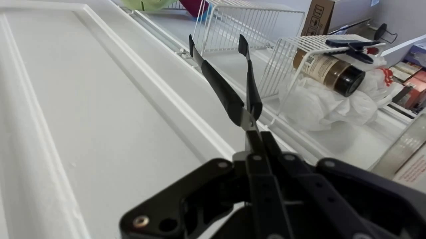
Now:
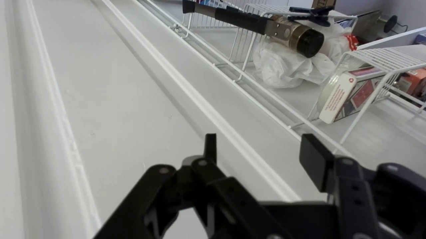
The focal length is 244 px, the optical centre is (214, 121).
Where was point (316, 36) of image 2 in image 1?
[359, 75]
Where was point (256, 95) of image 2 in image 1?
[293, 143]
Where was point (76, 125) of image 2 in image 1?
[94, 223]
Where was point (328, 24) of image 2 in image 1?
[370, 61]
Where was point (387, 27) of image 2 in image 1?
[377, 34]
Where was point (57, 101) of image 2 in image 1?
[62, 182]
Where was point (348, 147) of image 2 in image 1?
hidden
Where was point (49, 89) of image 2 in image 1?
[48, 162]
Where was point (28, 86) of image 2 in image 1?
[20, 159]
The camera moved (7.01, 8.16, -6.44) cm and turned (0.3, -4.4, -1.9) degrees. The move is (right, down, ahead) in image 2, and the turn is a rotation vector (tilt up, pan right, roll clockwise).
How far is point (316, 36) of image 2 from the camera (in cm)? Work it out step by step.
In image 1: (359, 75)
Lens distortion: small
Corrected for the turn = (359, 75) rotated by (-0.3, 4.4, 1.9) degrees = (387, 79)
Disparity in x = 387 - 316 = 71 px
Pixels from centre = 387 - 214 = 173 px
Depth = (focal length * move right - pixels from centre * move ahead) / disparity = (244 * 7.01 - 173 * (-6.44)) / 71 = (1710.44 - (-1114.12)) / 71 = 2824.56 / 71 = 39.8 cm
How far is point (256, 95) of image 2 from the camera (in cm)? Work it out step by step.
In image 1: (293, 143)
Lens distortion: small
Corrected for the turn = (293, 143) rotated by (-0.3, 4.4, 1.9) degrees = (313, 148)
Disparity in x = 313 - 256 = 57 px
Pixels from centre = 313 - 214 = 99 px
Depth = (focal length * move right - pixels from centre * move ahead) / disparity = (244 * 7.01 - 99 * (-6.44)) / 57 = (1710.44 - (-637.56)) / 57 = 2348 / 57 = 41.2 cm
